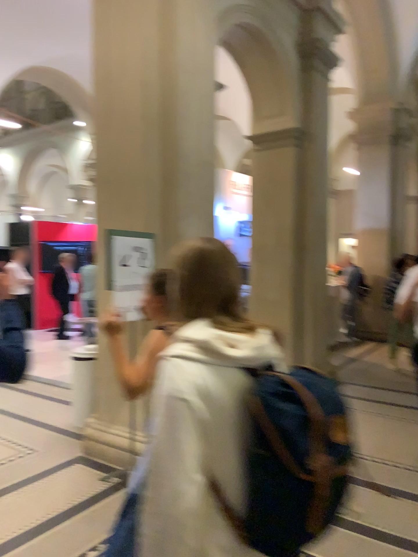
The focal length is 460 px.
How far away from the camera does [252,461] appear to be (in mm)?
1041

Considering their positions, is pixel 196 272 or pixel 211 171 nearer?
pixel 196 272

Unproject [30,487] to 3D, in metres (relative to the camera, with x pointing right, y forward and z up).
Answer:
(-1.27, 3.27, -1.49)

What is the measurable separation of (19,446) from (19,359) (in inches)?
115

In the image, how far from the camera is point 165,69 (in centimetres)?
359

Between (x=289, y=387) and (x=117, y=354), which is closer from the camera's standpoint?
(x=289, y=387)

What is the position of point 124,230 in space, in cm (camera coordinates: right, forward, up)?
(-61, 329, 33)

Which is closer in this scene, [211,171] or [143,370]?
[143,370]

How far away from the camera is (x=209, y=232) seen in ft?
12.7

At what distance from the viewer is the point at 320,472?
3.18ft

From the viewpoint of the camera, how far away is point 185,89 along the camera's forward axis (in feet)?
12.0

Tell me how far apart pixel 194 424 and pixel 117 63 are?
3.33 m

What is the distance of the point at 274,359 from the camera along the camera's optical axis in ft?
3.48

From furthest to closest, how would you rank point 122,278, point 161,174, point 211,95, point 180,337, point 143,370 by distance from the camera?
1. point 211,95
2. point 161,174
3. point 122,278
4. point 143,370
5. point 180,337

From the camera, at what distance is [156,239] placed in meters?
3.56

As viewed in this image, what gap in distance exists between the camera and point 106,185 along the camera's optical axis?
368cm

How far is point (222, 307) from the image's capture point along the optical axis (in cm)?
118

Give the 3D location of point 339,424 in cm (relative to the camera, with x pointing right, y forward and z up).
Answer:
(28, 101, -32)

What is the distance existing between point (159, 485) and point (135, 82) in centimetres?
323

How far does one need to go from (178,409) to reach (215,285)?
316 millimetres

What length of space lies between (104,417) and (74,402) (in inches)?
32.3

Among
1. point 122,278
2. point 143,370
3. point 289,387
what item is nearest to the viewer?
point 289,387

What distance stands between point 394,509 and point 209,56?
11.9 feet
